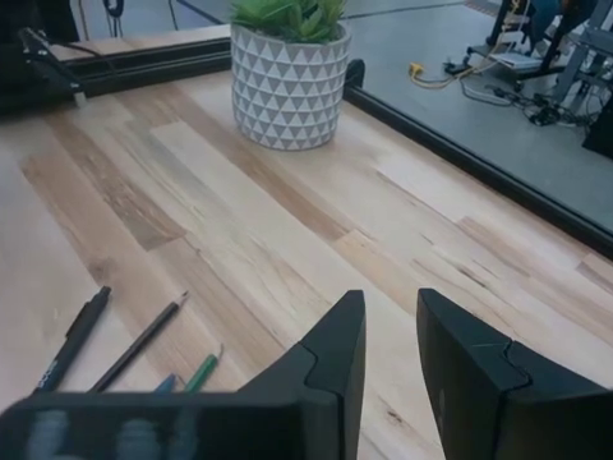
Self-check: in my camera frame, up or down to aim at the potted plant near (289, 33)? -> Up.
Distance and direction, both horizontal and vertical, from the gripper's aim to the dark slim stick near (173, 308)? -> Left: 14.5 centimeters, down: 10.8 centimeters.
What's the distance from the claw tips to the black pen near (78, 332)? -> 26.8 centimeters.
hmm, the potted plant near (289, 33)... left of my hand or right? -> Left.
Find the distance between the potted plant near (289, 33) and the camera. -> 42.7 centimeters.
how far ahead of the gripper tips is the dark slim stick near (173, 308) along its axis -> 17.5 centimeters.
